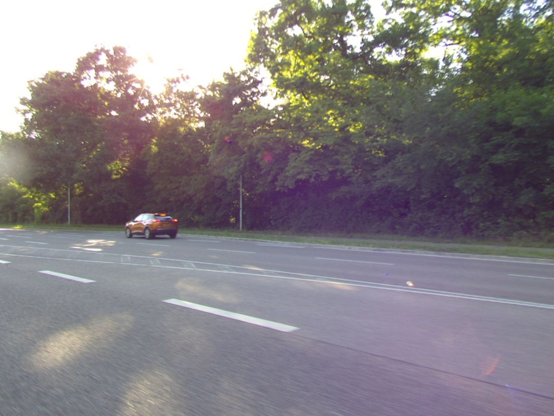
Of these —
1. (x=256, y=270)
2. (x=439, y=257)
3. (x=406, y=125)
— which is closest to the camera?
(x=256, y=270)

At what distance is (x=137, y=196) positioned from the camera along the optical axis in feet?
152

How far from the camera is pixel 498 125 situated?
1852 cm

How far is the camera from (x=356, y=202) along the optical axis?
25.4m

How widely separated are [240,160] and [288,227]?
554 cm

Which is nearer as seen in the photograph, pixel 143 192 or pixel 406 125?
pixel 406 125

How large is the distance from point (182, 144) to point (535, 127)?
2874 cm

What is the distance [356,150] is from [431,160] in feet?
16.5

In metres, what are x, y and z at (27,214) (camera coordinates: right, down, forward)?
(-37.50, 0.97, 68.13)

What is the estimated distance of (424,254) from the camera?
15.1 m

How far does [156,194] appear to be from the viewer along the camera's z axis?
144 ft

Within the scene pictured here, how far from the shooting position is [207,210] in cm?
4051

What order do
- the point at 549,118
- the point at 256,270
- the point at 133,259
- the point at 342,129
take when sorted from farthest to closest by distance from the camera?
the point at 342,129
the point at 549,118
the point at 133,259
the point at 256,270

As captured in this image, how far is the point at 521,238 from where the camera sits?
17815 mm

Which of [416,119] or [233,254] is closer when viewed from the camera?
[233,254]

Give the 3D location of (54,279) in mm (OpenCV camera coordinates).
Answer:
(-5136, 1609, 10452)

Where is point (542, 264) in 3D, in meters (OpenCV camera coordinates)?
(7.67, 1.59, 12.05)

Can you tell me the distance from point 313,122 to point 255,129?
4968 mm

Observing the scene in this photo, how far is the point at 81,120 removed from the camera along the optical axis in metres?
41.8

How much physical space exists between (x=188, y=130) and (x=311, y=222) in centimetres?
1742

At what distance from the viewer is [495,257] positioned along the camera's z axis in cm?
1328

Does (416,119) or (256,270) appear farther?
(416,119)

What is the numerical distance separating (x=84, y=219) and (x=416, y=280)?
56.0 metres
